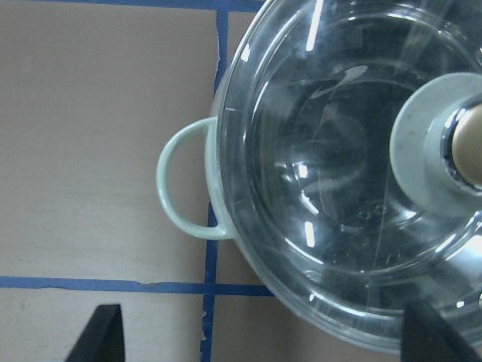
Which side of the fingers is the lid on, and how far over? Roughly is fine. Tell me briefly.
About 0.08 metres right.
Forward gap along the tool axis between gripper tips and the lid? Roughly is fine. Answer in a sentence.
The lid is 0.19 metres ahead.
